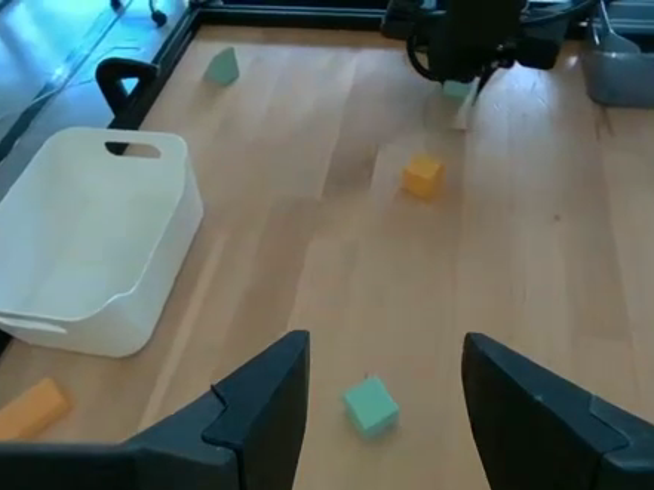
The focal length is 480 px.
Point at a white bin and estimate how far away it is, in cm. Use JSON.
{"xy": [64, 271], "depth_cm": 46.5}
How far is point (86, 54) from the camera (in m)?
2.54
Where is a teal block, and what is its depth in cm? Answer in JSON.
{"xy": [371, 406], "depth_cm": 34.6}
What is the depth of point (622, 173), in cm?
49.5
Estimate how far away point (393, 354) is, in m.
0.40
